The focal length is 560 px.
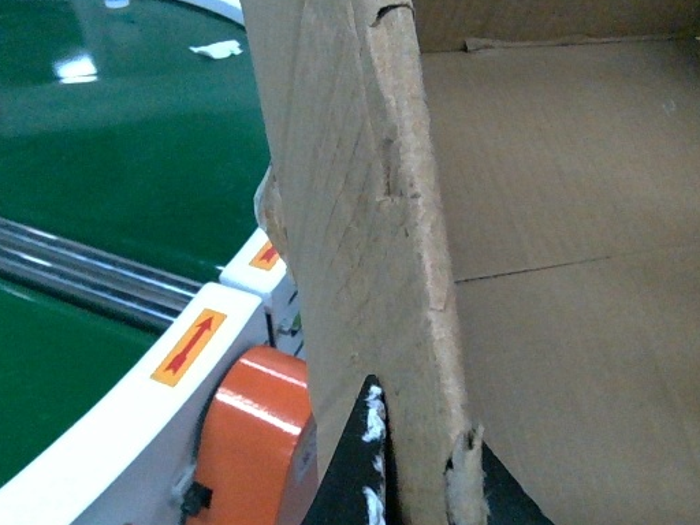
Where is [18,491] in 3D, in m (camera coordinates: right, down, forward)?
(-0.222, 0.154, 0.366)

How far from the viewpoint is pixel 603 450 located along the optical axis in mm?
249

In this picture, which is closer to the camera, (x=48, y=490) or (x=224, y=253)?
(x=48, y=490)

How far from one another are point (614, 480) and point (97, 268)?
0.544 m

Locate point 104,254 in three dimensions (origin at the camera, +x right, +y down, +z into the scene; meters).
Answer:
(-0.276, -0.008, 0.624)

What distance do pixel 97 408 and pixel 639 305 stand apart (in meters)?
0.382

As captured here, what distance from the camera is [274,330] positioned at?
0.555 meters

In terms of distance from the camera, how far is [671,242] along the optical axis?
0.308 meters

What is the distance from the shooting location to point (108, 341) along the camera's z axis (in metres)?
0.535

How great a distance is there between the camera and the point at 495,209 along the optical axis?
30.1cm

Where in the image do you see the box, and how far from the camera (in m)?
[583, 204], 0.311 m

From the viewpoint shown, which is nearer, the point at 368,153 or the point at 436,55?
the point at 368,153

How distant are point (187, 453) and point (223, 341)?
96mm

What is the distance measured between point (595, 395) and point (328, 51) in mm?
223

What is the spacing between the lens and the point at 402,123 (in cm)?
7.6

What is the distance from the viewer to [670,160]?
33.2cm

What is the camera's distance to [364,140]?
0.290 ft

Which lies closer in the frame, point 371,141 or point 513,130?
point 371,141
